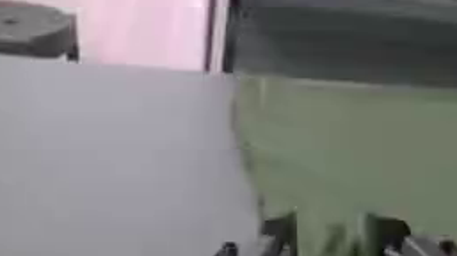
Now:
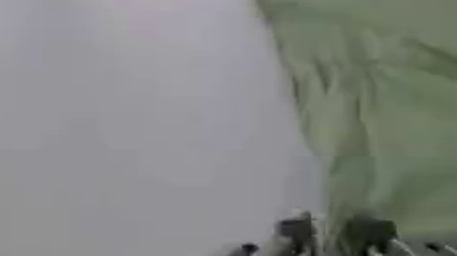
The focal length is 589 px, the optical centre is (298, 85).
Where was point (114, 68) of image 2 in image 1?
out of view
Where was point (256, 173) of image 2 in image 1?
out of view
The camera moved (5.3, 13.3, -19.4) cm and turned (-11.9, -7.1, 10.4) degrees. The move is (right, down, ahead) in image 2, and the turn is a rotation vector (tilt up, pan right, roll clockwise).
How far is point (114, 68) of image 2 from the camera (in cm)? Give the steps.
In image 1: out of view, so can't triangulate
Estimated depth ~ 35.5 cm
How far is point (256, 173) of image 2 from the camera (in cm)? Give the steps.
In image 1: out of view, so can't triangulate
Estimated depth ~ 27.3 cm
